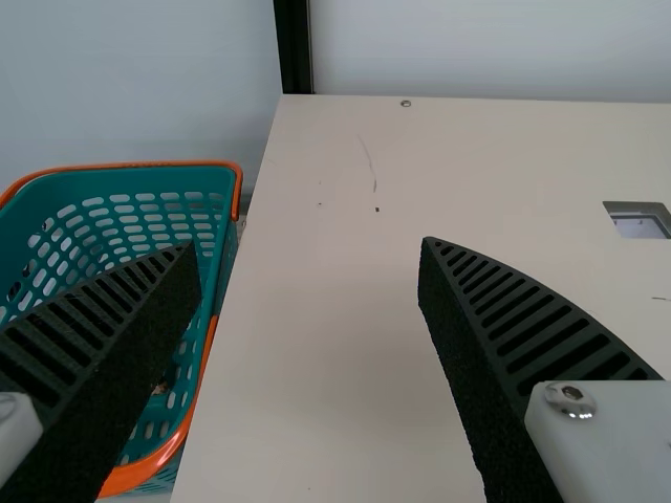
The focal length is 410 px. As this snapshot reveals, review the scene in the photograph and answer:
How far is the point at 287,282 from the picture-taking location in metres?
0.353

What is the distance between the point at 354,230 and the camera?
1.288 feet

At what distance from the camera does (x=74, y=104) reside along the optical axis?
621 mm

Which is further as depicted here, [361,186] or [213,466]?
[361,186]

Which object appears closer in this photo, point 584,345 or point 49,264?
point 584,345

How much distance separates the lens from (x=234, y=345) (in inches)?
12.35

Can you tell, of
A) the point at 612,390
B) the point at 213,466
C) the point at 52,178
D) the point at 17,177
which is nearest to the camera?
the point at 612,390

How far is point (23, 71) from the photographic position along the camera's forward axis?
1.918 feet

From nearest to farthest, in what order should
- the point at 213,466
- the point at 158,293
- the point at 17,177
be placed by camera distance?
the point at 158,293, the point at 213,466, the point at 17,177

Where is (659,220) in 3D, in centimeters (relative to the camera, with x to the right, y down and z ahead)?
(32.2, -2.4, 40.1)

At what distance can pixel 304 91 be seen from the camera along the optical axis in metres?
0.556

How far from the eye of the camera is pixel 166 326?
0.364ft

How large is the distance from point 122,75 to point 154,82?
0.045m

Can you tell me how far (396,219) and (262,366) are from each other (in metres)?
0.189

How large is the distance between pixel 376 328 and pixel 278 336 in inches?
3.06

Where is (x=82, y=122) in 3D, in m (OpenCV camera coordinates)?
(-0.403, -0.196, 0.644)

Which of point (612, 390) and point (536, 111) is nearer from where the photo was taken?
point (612, 390)

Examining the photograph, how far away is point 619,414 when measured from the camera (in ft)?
0.209

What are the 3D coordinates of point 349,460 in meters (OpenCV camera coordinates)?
(0.009, 0.138, 0.261)

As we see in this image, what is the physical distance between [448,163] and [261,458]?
34.8cm

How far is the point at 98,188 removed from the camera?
0.538m

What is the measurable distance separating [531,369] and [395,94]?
57.3 cm

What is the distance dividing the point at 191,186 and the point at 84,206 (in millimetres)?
147
